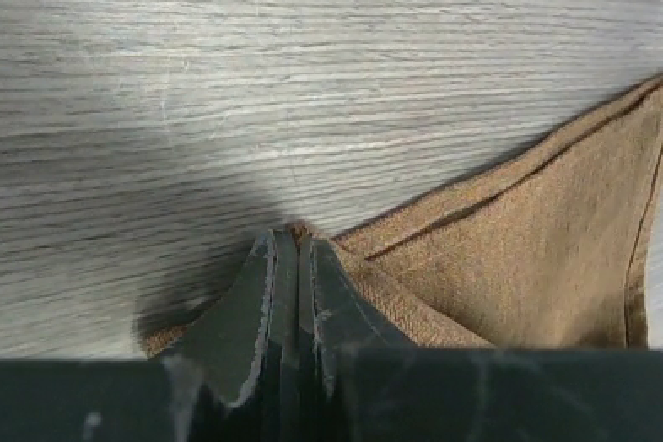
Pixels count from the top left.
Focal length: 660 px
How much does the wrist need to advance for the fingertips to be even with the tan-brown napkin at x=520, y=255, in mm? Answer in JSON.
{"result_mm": 39}
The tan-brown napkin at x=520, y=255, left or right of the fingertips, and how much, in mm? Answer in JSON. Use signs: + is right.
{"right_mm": 76}
